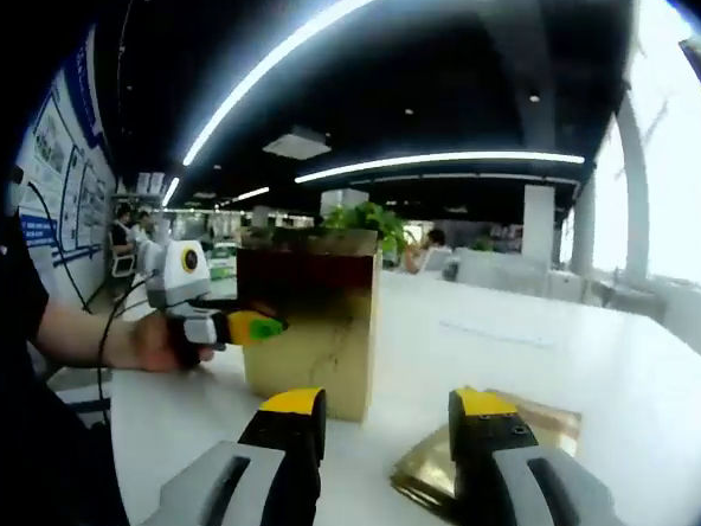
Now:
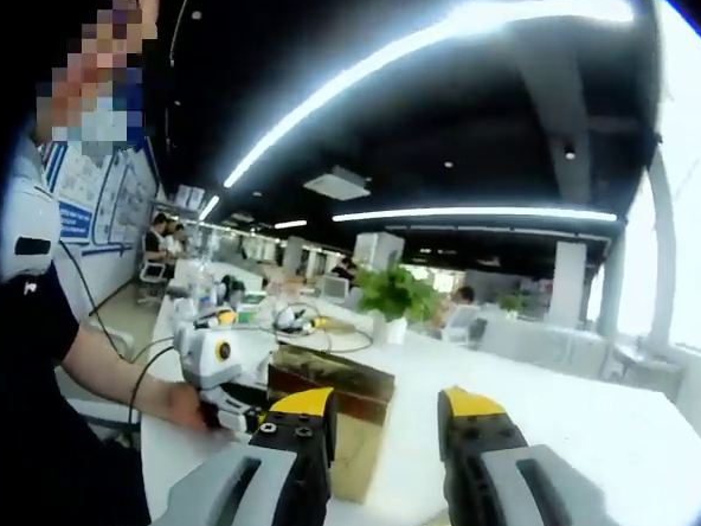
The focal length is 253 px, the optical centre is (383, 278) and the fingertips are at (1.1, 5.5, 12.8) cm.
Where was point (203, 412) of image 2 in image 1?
[173, 346]
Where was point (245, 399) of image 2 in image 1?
[214, 306]
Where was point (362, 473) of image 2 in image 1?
[357, 391]
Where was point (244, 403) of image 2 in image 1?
[212, 309]
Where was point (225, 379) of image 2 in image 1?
[193, 295]
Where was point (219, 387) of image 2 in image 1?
[186, 303]
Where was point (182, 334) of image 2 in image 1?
[145, 252]
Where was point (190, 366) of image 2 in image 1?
[154, 284]
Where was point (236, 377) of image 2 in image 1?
[204, 294]
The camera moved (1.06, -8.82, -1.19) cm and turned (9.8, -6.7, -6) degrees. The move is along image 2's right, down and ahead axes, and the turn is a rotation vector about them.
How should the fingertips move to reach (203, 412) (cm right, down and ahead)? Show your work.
Same point in image 1: (173, 346)
Lens distortion: too large to triangulate
Depth ≈ 21.3 cm
Right of the camera ≈ -22.0 cm
Down from the camera ≈ 16.4 cm
From the fingertips = (right, down, depth) − fingertips = (-22.0, 16.4, 21.3) − (1.1, 5.5, 12.8) = (-23.1, 10.9, 8.5) cm
If I closed now, would that point be between the fingertips? no
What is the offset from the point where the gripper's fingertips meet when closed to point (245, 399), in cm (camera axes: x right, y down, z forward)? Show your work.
Same point in image 1: (214, 306)
Lens distortion: too large to triangulate
Depth ≈ 25.0 cm
Right of the camera ≈ -17.1 cm
Down from the camera ≈ 15.0 cm
From the fingertips = (right, down, depth) − fingertips = (-17.1, 15.0, 25.0) − (1.1, 5.5, 12.8) = (-18.2, 9.5, 12.2) cm
If I closed now, would that point be between the fingertips? no
